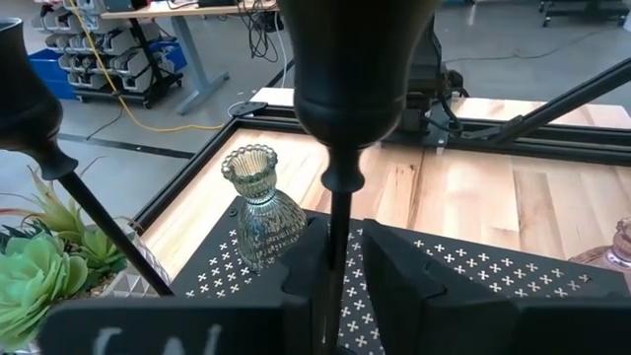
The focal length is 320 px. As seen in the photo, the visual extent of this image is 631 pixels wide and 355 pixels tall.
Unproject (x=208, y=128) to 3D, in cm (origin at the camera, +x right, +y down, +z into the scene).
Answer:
(-79.3, -37.5, 230.6)

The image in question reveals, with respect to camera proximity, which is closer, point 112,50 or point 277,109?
point 277,109

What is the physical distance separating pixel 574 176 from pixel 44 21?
10.999 feet

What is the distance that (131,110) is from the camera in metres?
2.662

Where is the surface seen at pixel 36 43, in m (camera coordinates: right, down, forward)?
(-2.766, -1.345, 3.112)

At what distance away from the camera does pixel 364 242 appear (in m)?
0.098

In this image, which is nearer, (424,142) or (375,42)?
(375,42)

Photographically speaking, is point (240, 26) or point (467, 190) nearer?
point (467, 190)

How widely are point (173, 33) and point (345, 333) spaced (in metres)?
3.437

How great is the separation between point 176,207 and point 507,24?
3.674 m

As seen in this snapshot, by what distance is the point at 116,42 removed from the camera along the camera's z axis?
2354 millimetres

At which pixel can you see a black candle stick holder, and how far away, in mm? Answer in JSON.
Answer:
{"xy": [335, 89], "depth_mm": 70}

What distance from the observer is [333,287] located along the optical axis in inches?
3.90

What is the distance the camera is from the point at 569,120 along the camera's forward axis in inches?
21.97

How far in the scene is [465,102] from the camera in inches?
25.29

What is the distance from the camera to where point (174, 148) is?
7.166 feet

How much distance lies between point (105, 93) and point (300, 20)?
3.256m

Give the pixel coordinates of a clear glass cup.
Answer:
(262, 206)

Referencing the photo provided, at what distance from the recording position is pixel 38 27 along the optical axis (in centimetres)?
246.1
